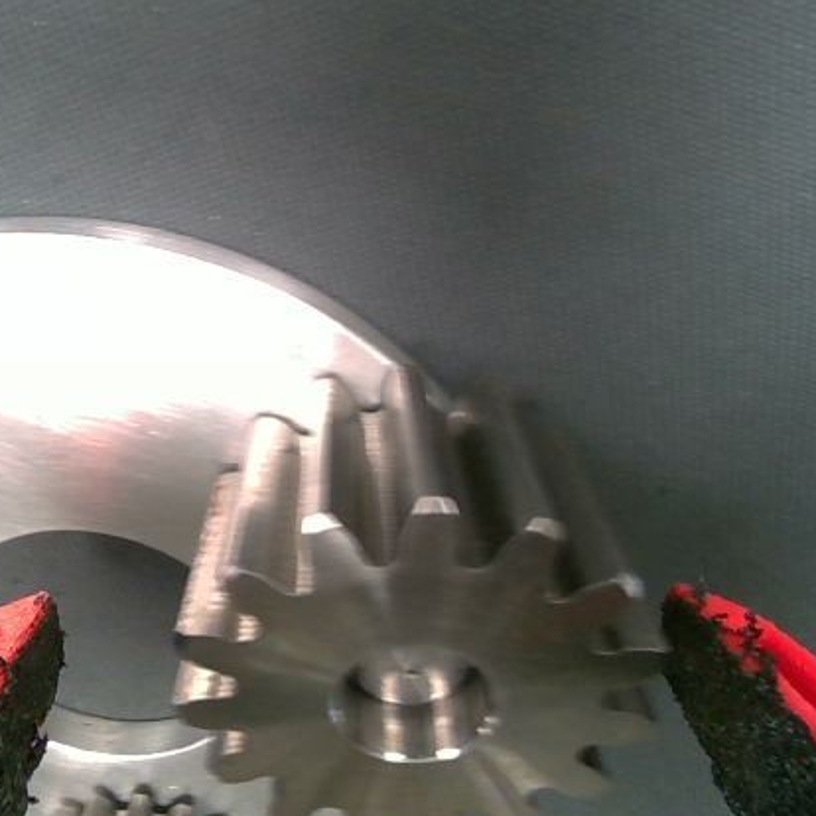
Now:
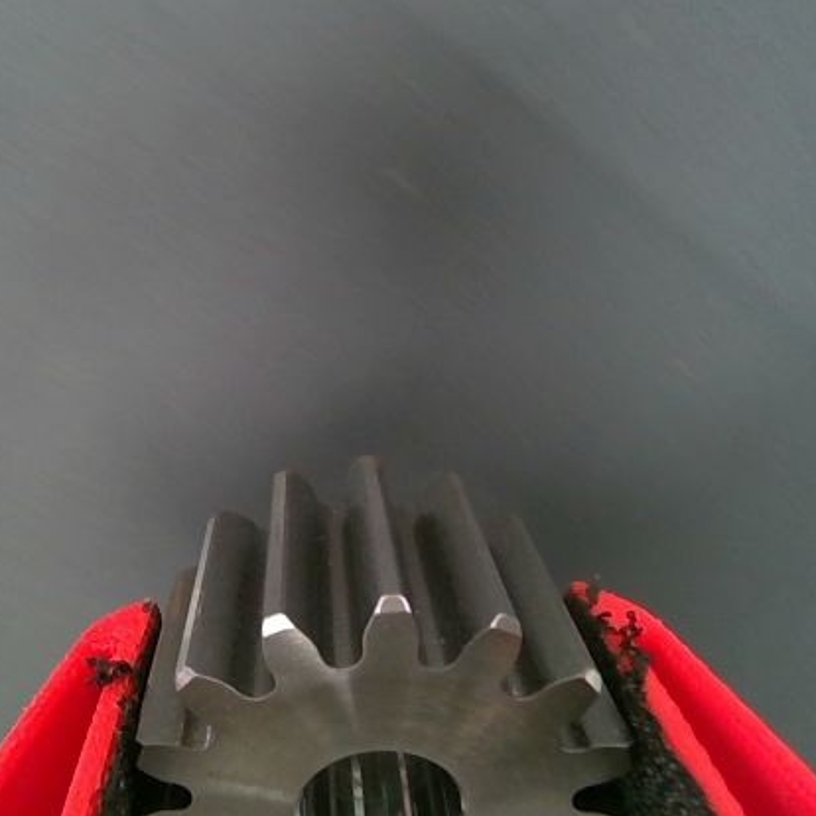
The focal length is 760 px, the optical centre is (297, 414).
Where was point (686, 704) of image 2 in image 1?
on the gripper
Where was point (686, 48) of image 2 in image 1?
out of view
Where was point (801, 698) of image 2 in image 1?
out of view
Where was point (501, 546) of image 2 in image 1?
on the gripper
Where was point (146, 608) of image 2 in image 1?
on the gripper
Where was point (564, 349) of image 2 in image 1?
out of view
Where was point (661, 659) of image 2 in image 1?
on the gripper
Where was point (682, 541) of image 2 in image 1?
out of view
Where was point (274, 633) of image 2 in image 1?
on the gripper
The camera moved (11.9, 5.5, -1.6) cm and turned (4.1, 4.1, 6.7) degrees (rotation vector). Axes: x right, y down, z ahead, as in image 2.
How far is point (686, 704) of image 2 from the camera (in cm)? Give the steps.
Match in image 1: it moves with the camera, so can't triangulate
Estimated depth ≈ 7.0 cm
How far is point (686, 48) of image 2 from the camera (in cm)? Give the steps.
Match in image 1: out of view, so can't triangulate
Estimated depth ≈ 14.8 cm
